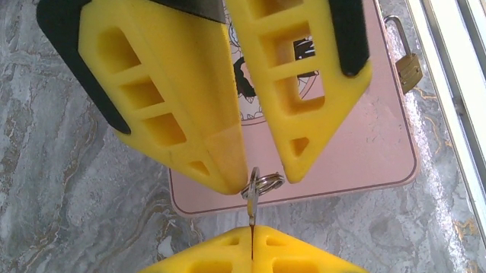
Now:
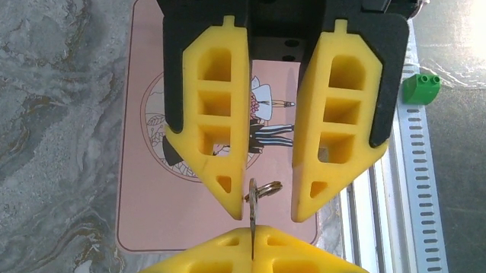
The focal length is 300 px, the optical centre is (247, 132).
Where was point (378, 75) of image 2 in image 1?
moved
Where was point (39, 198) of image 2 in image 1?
[116, 182]
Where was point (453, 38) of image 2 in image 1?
out of view
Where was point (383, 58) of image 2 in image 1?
moved
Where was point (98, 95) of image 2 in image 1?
hidden
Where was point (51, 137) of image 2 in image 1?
hidden
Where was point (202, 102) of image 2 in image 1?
moved
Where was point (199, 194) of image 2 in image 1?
[252, 138]
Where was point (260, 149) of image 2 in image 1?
hidden
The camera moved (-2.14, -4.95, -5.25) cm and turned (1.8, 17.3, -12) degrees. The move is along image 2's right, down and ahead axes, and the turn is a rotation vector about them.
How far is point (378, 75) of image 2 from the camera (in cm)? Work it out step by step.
Same point in image 1: it moved, so can't triangulate
Estimated depth: about 9.1 cm
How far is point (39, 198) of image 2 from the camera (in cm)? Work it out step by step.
Same point in image 1: (116, 182)
Lens distortion: small
Corrected for the turn = (116, 182) rotated by (-1.8, -17.3, 12) degrees = (-25, 158)
Parallax in x = -25 - 39 = -64 px
Pixels from centre = -25 - 247 = -272 px
Depth = (focal length * move right - pixels from centre * move ahead) / parallax = (300 * (-2.14) - (-272) * (-5.25)) / (-64) = (-642 - 1428) / (-64) = -2070 / (-64) = 32.3 cm
